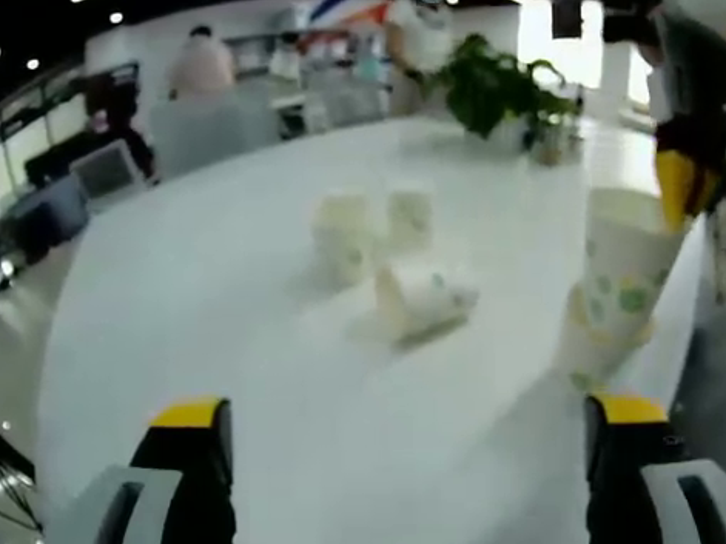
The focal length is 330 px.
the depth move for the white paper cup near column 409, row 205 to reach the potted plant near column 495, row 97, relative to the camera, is farther
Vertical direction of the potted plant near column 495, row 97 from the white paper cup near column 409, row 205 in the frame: up
